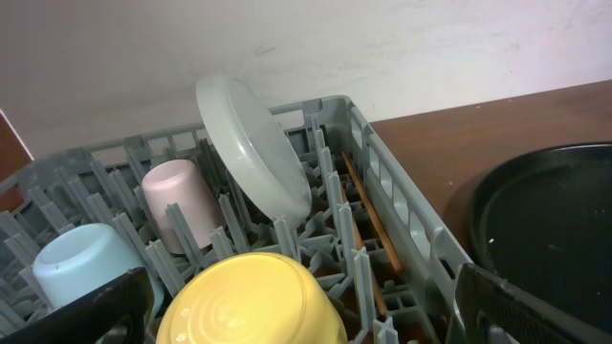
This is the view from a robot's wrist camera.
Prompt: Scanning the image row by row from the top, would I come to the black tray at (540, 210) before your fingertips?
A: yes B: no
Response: A

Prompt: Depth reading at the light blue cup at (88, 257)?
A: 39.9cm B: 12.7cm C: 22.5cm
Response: C

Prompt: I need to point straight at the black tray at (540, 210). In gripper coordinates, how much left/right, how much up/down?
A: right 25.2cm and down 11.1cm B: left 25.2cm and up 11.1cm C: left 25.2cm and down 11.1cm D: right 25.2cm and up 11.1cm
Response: A

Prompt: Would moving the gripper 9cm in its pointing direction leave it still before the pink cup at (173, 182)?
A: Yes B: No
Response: A

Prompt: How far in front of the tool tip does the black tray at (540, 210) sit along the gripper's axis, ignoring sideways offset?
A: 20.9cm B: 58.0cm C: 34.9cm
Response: A

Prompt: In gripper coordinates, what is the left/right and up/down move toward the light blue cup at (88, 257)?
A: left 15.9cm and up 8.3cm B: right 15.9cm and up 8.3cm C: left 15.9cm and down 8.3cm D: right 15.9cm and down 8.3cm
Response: C

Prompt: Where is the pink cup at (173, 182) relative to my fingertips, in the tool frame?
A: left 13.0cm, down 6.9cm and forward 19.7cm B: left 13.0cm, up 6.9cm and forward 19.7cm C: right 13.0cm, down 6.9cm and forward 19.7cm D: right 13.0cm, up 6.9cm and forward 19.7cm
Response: A

